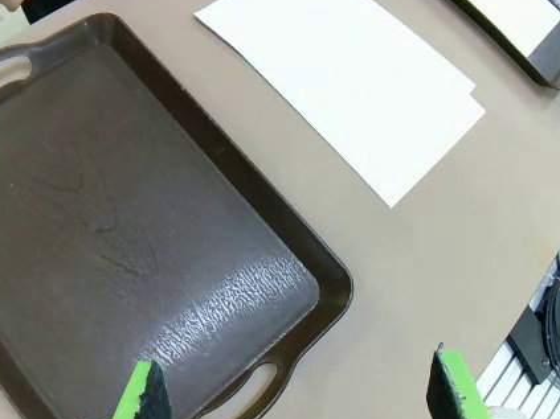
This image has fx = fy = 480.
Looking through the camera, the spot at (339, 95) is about 51 cm away.
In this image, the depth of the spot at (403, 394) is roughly 41 cm.
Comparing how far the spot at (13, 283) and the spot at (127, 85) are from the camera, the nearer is the spot at (13, 283).
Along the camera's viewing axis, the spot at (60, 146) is 41 cm out.
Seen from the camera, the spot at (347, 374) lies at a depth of 41 cm.
